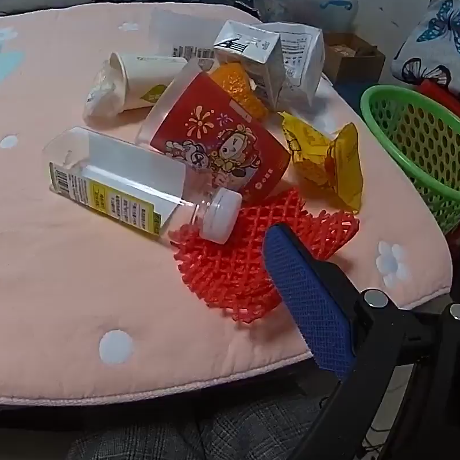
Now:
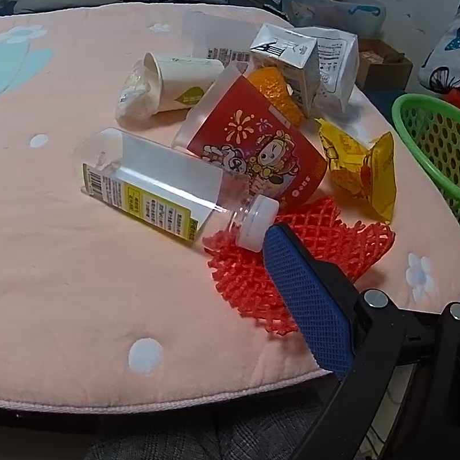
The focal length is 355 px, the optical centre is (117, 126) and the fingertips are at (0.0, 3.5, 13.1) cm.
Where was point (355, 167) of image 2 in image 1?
[319, 158]
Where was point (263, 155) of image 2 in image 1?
[225, 149]
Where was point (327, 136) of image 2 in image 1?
[290, 129]
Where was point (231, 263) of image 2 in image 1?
[197, 256]
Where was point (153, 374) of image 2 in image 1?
[126, 365]
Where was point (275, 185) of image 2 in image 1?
[238, 178]
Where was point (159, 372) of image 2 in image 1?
[132, 364]
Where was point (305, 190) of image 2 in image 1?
[268, 182]
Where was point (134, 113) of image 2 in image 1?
[101, 112]
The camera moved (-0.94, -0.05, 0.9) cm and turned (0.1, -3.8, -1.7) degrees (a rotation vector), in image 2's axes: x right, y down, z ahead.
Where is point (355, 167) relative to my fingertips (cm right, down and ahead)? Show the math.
In image 1: (319, 158)
Lens distortion: too large to triangulate
Depth by eye ≈ 23.9 cm
Right of the camera ≈ 19.4 cm
Down from the camera ≈ 3.3 cm
From the fingertips = (right, down, depth) - fingertips = (19.4, 3.3, 23.9) - (0.0, 3.5, 13.1) = (19.4, -0.2, 10.8) cm
Would the fingertips close on that exact spot? no
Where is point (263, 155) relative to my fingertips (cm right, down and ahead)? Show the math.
In image 1: (225, 149)
Lens distortion: too large to triangulate
Depth by eye ≈ 24.7 cm
Right of the camera ≈ 10.9 cm
Down from the camera ≈ 2.2 cm
From the fingertips = (right, down, depth) - fingertips = (10.9, 2.2, 24.7) - (0.0, 3.5, 13.1) = (10.9, -1.3, 11.6) cm
Would the fingertips close on that exact spot? no
